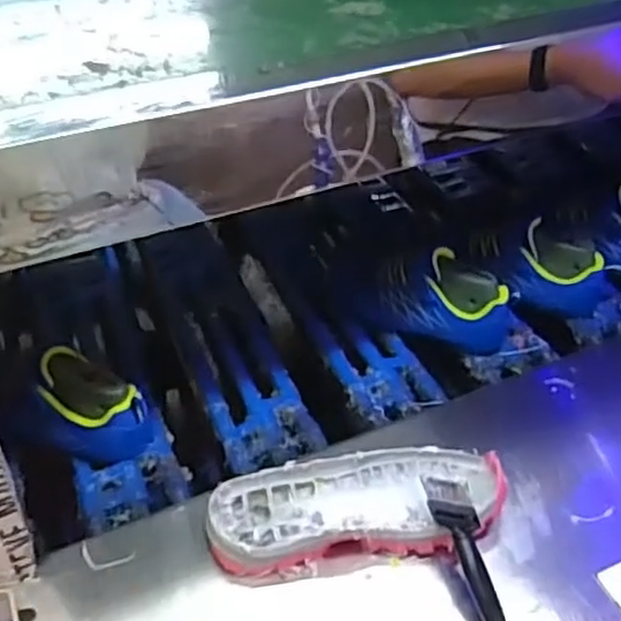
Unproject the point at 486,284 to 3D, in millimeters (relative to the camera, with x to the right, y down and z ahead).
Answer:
(191, -29, 768)

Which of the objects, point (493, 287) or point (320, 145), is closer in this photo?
point (493, 287)

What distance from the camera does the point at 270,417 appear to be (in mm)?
738

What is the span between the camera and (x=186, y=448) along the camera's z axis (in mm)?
1023

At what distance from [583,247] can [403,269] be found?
20.9 cm

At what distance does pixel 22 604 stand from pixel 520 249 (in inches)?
24.07

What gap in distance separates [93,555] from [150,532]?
0.154 ft

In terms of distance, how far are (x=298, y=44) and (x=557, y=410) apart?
0.432 m

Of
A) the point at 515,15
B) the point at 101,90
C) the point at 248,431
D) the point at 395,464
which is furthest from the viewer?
the point at 248,431

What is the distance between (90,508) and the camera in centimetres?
65.6

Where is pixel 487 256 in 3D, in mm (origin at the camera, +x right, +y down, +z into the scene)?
(212, -65, 843)

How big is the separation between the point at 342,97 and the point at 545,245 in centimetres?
34.1

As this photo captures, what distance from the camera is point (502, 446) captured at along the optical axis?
26.63 inches

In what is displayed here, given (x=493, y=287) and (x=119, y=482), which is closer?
(x=119, y=482)

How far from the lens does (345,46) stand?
0.522 m

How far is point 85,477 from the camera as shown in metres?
0.679

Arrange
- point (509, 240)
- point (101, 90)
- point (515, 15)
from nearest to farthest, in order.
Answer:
point (101, 90)
point (515, 15)
point (509, 240)

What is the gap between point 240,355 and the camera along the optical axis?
811 mm

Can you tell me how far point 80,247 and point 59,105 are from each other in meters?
0.491

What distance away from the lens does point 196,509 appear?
0.620 metres

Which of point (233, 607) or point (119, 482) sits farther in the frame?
point (119, 482)

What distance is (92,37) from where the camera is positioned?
21.05 inches

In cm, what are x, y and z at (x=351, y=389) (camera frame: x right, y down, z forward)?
(4.4, 8.4, 76.5)
